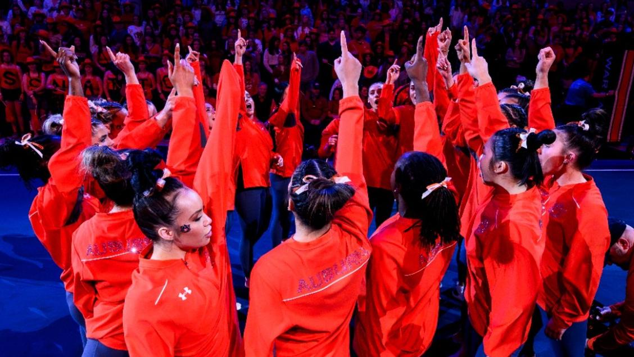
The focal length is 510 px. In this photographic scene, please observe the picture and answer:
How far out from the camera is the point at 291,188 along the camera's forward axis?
1.94 metres

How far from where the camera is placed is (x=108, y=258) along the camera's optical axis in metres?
2.17

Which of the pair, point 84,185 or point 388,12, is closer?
point 84,185

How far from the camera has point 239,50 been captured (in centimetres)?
330

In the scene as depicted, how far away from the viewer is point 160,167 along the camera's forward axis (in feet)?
7.66

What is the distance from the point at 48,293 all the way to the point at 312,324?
3326 millimetres

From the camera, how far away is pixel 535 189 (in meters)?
2.34

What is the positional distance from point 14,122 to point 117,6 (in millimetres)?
3255

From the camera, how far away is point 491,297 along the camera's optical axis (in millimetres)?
2238

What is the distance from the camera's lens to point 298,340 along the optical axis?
190 centimetres

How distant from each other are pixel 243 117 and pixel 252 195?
653mm

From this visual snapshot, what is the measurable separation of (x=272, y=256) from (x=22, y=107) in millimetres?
9494

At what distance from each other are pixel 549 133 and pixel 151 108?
3.01 meters

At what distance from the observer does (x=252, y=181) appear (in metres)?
4.25

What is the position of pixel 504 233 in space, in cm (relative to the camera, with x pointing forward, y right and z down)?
(219, 80, 23)

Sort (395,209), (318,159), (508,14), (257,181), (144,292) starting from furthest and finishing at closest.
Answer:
(508,14) > (395,209) > (257,181) > (318,159) > (144,292)

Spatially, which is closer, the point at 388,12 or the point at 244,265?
the point at 244,265

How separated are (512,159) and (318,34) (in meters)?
9.00

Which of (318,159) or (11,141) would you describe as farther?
(11,141)

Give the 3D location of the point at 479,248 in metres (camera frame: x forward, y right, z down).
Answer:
(2.39, 0.75, 0.32)

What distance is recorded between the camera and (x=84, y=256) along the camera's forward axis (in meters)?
2.17

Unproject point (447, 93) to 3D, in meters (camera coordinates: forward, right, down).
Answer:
(3.86, 0.98, -0.64)

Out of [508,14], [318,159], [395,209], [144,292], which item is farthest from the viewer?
[508,14]
